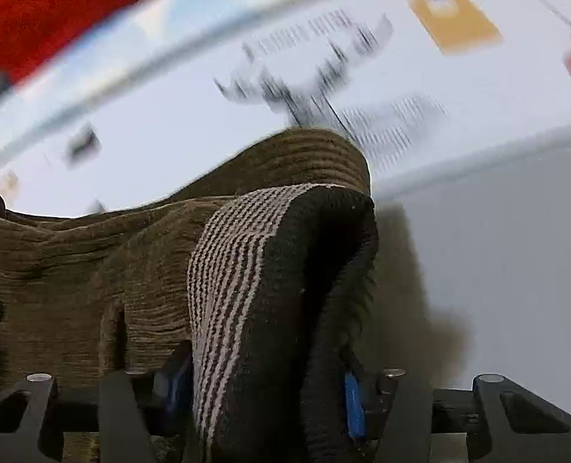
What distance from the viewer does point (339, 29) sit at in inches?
16.51

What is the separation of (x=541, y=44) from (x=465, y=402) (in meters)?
0.337

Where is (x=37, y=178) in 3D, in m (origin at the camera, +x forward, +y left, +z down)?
(0.518, 0.325, -0.072)

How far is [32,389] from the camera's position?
0.077 metres

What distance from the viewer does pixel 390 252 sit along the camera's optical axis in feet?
0.832

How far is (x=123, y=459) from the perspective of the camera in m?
0.059

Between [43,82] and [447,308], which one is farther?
[43,82]

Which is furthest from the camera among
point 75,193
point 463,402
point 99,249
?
point 75,193

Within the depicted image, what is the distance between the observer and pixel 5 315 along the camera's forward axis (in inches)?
8.92

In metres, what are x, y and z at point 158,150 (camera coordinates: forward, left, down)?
(0.423, 0.125, -0.081)

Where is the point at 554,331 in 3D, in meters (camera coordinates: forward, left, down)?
(0.189, -0.135, 0.048)

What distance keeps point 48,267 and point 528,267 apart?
0.266 m

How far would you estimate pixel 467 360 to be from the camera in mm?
200

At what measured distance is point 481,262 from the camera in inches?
8.93

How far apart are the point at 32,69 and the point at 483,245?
94.5 cm

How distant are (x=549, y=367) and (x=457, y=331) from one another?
53 mm

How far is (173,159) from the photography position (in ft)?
1.323

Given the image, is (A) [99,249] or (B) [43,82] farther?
(B) [43,82]

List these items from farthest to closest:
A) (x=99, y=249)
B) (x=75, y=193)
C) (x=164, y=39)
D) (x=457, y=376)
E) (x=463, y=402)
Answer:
(x=164, y=39) → (x=75, y=193) → (x=99, y=249) → (x=457, y=376) → (x=463, y=402)

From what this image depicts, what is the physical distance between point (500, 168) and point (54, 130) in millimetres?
592

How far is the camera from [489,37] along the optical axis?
12.87 inches

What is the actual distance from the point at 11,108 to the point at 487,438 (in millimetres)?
953

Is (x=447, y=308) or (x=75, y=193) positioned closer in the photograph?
(x=447, y=308)
